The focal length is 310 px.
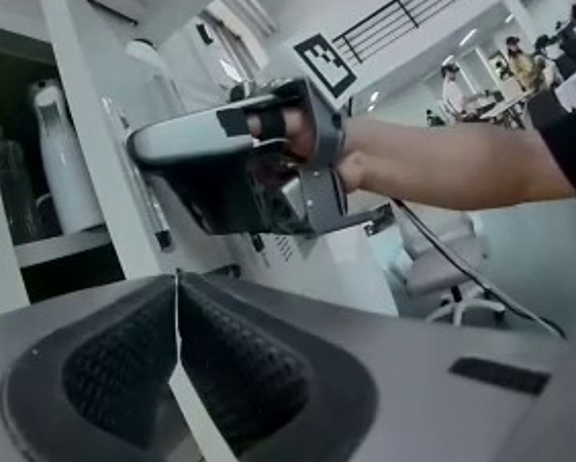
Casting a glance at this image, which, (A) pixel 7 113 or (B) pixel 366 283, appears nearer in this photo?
(A) pixel 7 113

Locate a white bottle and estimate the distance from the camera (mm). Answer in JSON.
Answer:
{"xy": [62, 156], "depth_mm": 272}

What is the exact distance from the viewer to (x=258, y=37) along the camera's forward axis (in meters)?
5.689

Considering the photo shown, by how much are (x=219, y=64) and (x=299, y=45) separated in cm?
256.3

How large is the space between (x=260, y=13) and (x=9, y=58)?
641.0 centimetres

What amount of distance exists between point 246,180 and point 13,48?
0.921 ft

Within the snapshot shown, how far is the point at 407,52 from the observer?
5986 mm

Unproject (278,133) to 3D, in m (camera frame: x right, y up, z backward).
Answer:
(-0.004, 0.065, -0.207)

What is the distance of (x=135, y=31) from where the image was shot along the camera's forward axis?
124.1cm

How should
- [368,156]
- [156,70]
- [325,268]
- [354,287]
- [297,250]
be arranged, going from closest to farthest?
[368,156]
[156,70]
[297,250]
[325,268]
[354,287]

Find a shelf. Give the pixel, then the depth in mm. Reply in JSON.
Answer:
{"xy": [62, 246], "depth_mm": 243}

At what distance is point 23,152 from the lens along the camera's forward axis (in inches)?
11.48

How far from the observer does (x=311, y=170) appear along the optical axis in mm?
220

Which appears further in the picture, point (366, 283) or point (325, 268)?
point (366, 283)

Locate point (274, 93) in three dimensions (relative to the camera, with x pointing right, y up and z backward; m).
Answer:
(-0.005, 0.093, -0.201)

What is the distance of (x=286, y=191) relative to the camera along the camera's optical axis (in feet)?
0.705

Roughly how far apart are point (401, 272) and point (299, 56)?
81.59 inches

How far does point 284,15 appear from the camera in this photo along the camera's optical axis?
18.531ft

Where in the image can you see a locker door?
(86, 97)

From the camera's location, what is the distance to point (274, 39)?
5.995 metres
